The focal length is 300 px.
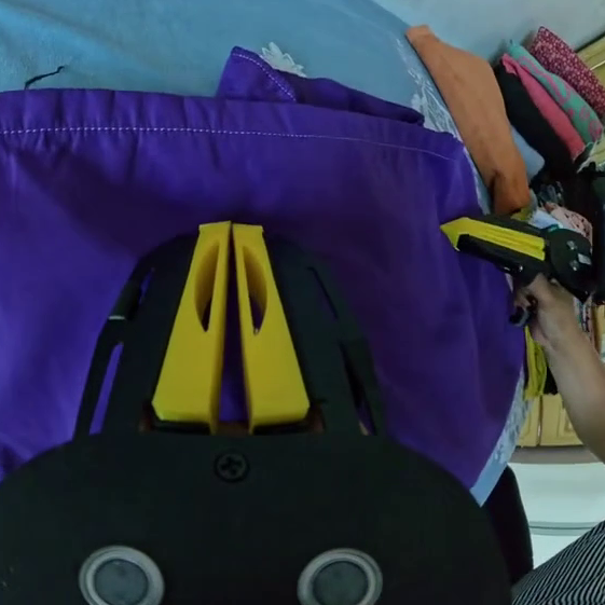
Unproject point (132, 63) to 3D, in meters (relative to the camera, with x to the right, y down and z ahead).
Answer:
(-0.140, -0.205, 0.178)

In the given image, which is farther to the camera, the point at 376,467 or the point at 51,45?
the point at 51,45

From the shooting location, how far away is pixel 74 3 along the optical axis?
5.34 inches

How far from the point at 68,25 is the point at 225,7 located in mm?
200

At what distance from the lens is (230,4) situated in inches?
9.81

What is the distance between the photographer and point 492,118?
2.044 feet

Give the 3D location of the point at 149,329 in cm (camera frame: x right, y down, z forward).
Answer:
(-4.2, 0.9, 7.7)

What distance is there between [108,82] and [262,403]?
0.866 feet

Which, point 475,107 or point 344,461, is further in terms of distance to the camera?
point 475,107

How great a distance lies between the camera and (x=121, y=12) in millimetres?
167

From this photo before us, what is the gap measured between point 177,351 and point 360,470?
0.052 m

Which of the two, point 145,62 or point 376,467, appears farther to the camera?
point 145,62

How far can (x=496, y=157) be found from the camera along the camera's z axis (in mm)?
615

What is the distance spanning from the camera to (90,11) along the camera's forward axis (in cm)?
14.7

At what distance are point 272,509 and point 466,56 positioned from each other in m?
1.057

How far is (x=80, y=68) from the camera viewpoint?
15.0 cm

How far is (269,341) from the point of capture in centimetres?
8.3

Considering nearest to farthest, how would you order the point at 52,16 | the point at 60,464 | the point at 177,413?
the point at 60,464
the point at 177,413
the point at 52,16

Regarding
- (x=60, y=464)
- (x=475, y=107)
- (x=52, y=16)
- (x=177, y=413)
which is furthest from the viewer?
(x=475, y=107)

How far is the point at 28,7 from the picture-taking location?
10.7 centimetres

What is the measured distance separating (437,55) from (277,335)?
2.923 feet

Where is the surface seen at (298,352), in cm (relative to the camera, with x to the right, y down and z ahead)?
(-0.1, 1.3, 8.3)
